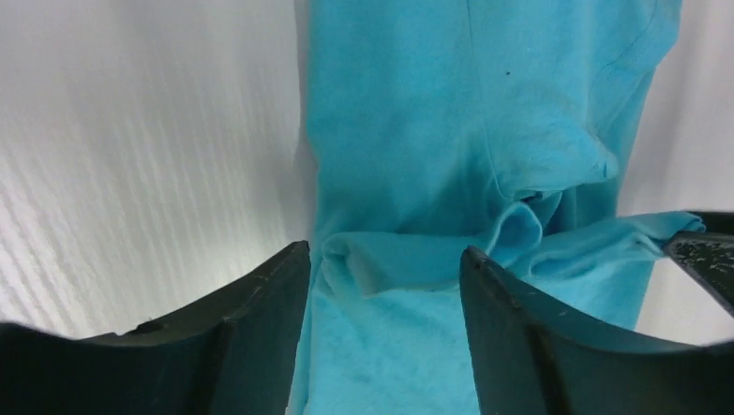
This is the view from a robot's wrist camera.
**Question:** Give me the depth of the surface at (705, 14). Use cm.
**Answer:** It's about 23.3 centimeters away.

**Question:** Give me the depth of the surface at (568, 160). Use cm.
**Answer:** It's about 18.7 centimeters away.

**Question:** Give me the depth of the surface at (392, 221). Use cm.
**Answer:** It's about 17.6 centimeters away.

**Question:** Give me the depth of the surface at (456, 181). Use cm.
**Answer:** It's about 17.9 centimeters away.

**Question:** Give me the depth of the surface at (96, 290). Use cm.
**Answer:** It's about 15.8 centimeters away.

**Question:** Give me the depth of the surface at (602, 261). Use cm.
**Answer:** It's about 20.4 centimeters away.

